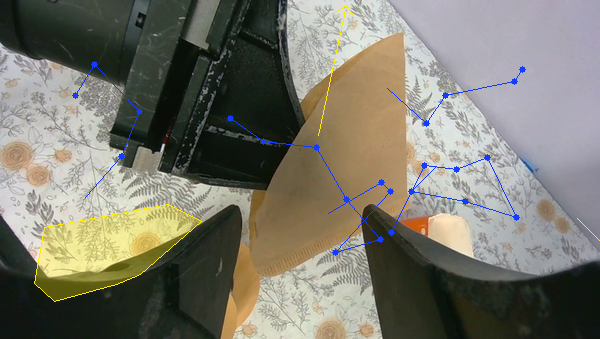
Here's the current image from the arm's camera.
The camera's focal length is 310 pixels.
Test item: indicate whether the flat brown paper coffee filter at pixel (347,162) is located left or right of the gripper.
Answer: Right
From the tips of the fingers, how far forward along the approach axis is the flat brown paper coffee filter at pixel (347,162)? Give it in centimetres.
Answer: 2.8 cm
